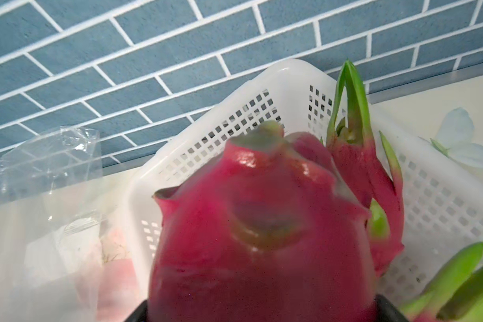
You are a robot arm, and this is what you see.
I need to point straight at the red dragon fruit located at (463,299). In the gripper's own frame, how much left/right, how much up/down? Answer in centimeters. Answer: 14.9 to the right, 8.4 down
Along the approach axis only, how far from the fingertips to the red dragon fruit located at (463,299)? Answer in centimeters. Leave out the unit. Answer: 6.7
